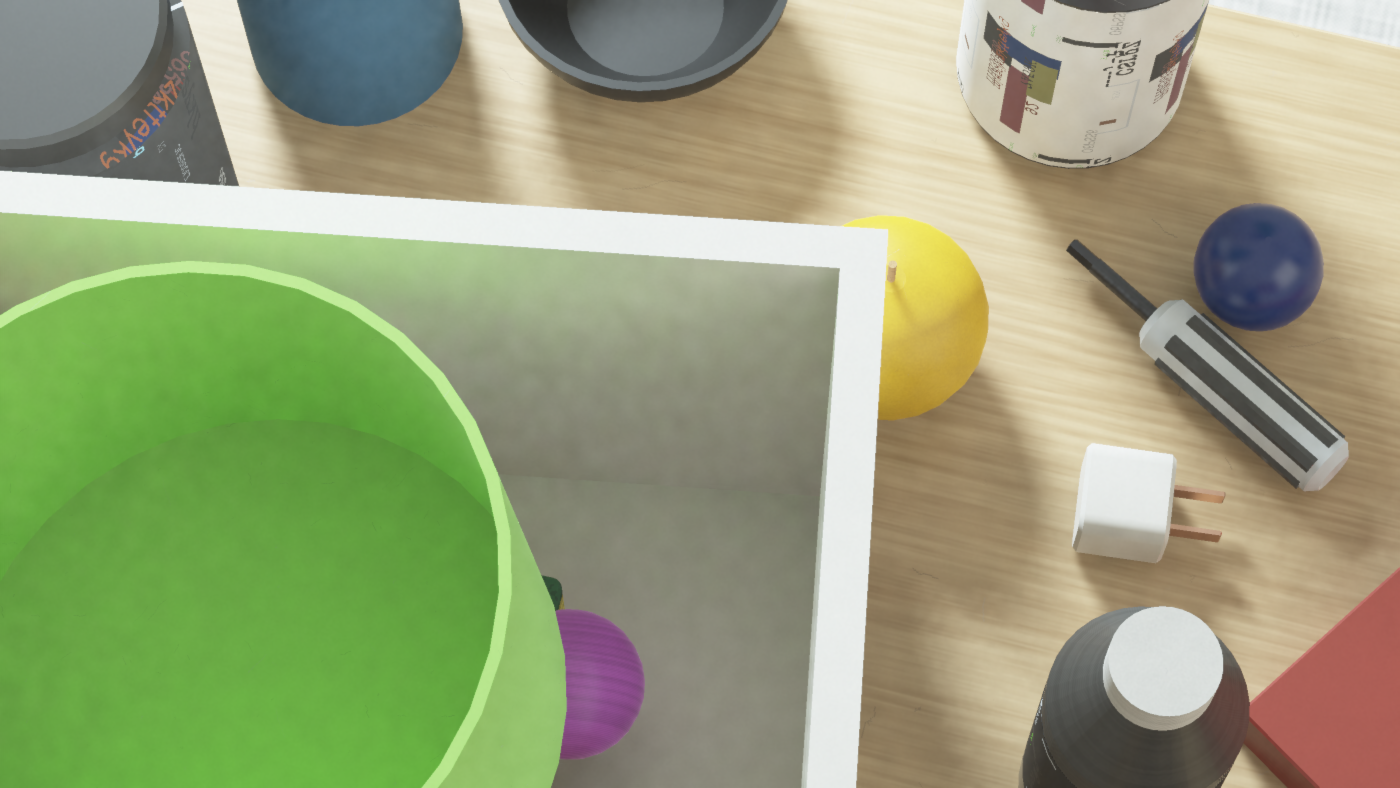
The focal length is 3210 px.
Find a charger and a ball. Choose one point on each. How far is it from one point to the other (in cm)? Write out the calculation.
Charger: at (1132, 504), depth ≈ 96.0 cm
Ball: at (1258, 267), depth ≈ 97.5 cm
Gap in the image plane ≈ 8.2 cm
Depth gap = 97.5 - 96.0 = 1.5 cm
Total distance = sqrt(gap in the image plane^2 + depth gap^2) = sqrt(8.2^2 + 1.5^2) = 8.3 cm
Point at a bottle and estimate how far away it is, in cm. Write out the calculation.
Pixel: (1139, 706)
Opposite edges: (1041, 697), (1248, 697)
Size in the image = 1248 - 1041 = 207 px
Real size ≈ 5.6 cm
Distance = focal length * real size / size in the image = 3210 * 5.6 / 207 = 86.8 cm
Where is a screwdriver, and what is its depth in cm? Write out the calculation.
Pixel: (1231, 384)
Opposite edges: (1070, 243), (1334, 474)
Size in the image = sqrt((1334 - 1070)^2 + (474 - 243)^2) = 351 px
Real size ≈ 11.0 cm
Distance = focal length * real size / size in the image = 3210 * 11.0 / 351 = 100.6 cm
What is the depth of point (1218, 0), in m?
1.745
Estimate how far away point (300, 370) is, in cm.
82.9
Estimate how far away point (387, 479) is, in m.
0.853
